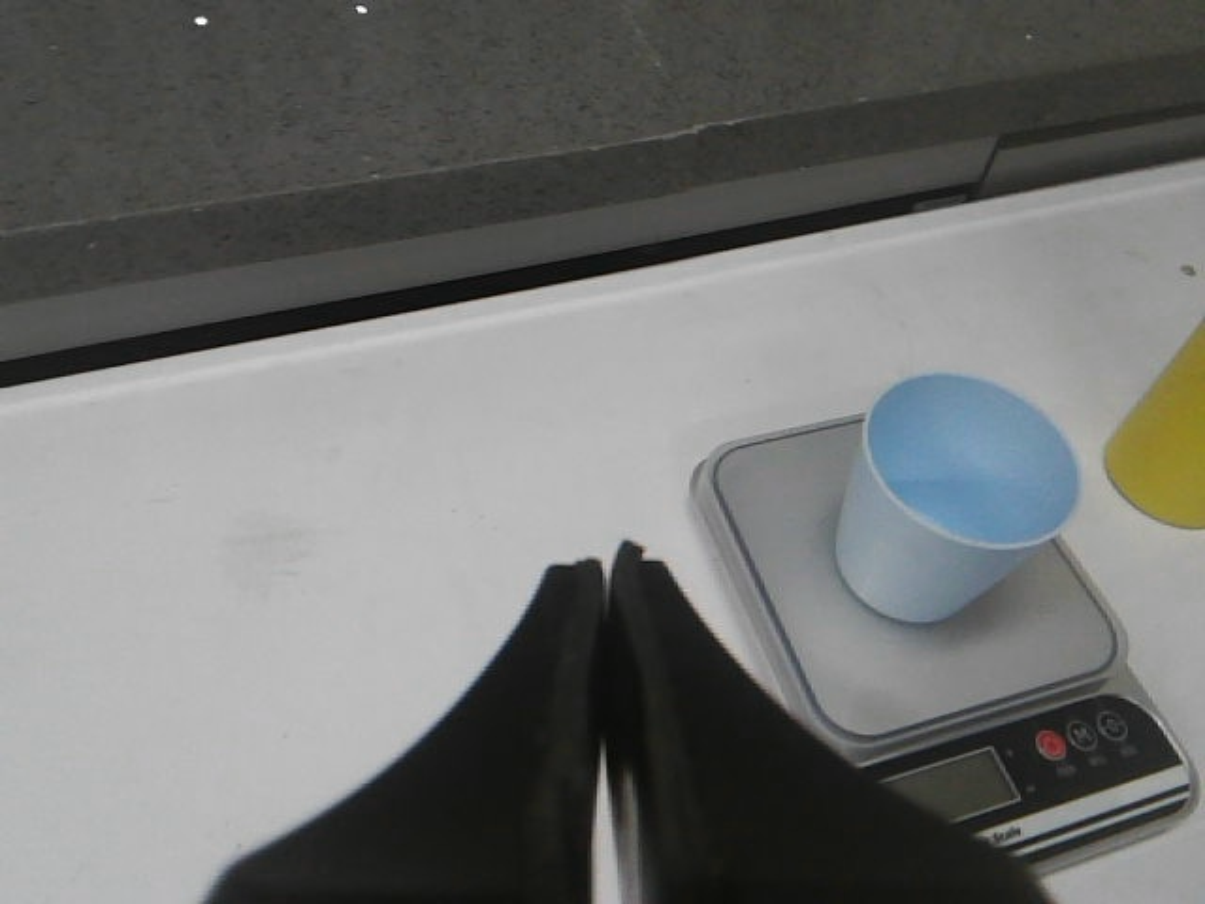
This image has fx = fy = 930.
**Camera-frame coordinates of the cup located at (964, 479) (x forward, y left, z up), in meters?**
(0.361, -0.140, -0.025)

**What is the position of the yellow bottle in meters, measured from the camera along the axes x forward, y left, z up?**
(0.434, -0.256, -0.015)

